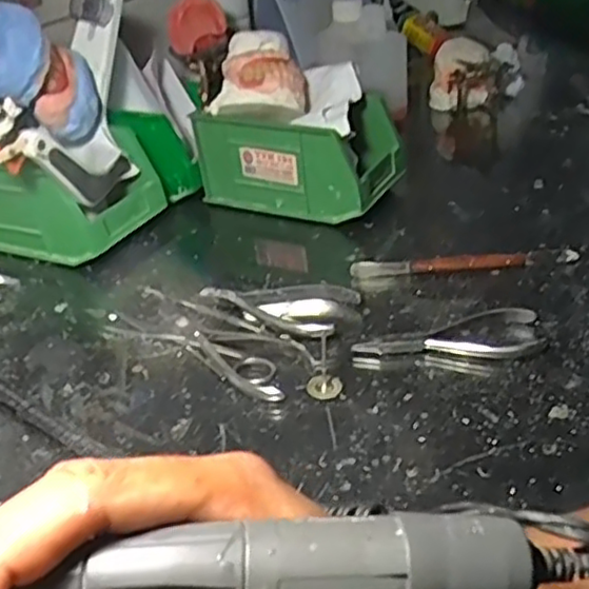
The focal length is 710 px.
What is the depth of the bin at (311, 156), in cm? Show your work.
Opposite edges: (200, 175), (405, 153)
Physical span ≈ 19.1 cm
Span in the image = √((405 − 200)² + (175 − 153)²) = 206 px
Distance = focal length × physical span / span in the image = 710 × 19.1 / 206 = 65.8 cm
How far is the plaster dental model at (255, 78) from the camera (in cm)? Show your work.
Opposite edges: (204, 109), (306, 109)
Physical span ≈ 8.9 cm
Span in the image = 306 − 204 = 102 px
Distance = focal length × physical span / span in the image = 710 × 8.9 / 102 = 62.0 cm
